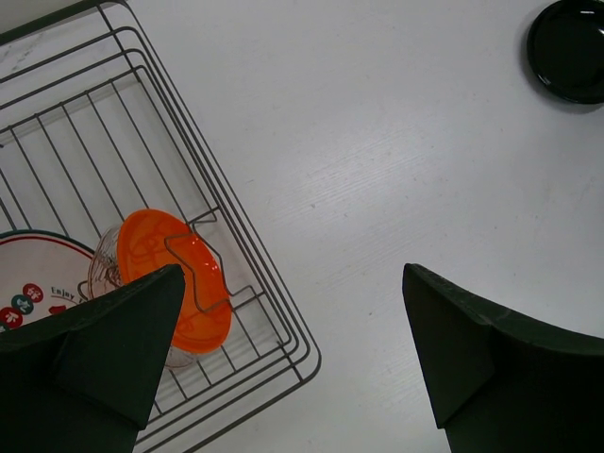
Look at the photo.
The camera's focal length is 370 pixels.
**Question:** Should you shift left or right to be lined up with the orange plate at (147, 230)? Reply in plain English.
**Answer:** Aligning the TCP with the orange plate requires a shift to the left.

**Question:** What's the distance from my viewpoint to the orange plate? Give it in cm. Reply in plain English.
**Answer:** Measured from the camera, the orange plate is 33.6 cm away.

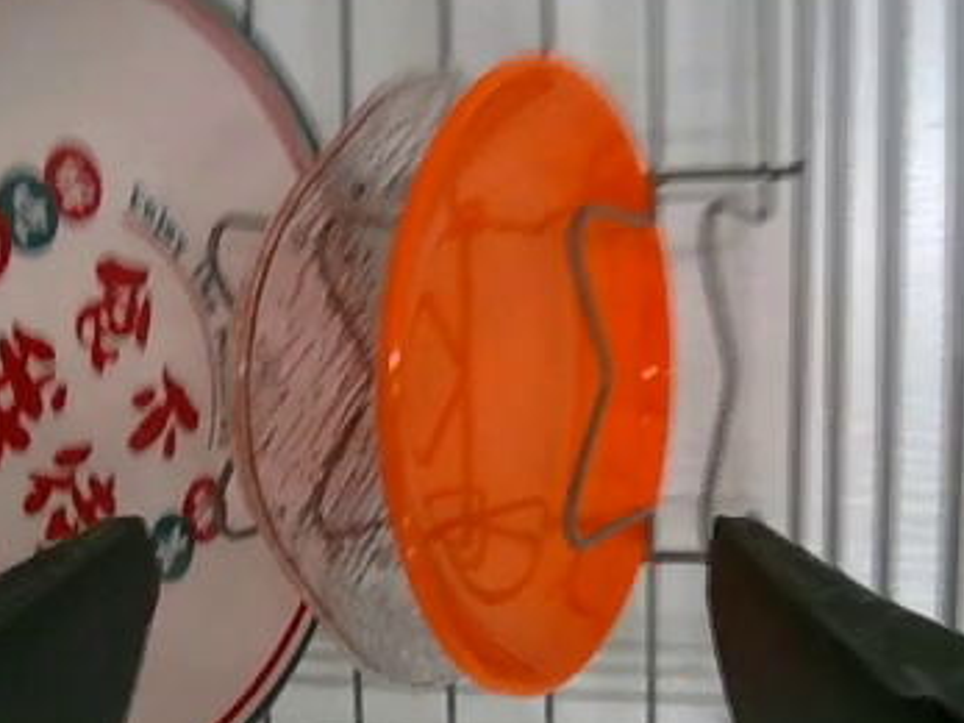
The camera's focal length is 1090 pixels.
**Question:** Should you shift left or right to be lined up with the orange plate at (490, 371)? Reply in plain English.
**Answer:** Aligning the TCP with the orange plate requires a shift to the right.

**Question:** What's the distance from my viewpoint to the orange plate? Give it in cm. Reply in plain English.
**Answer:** Measured from the camera, the orange plate is 22.8 cm away.

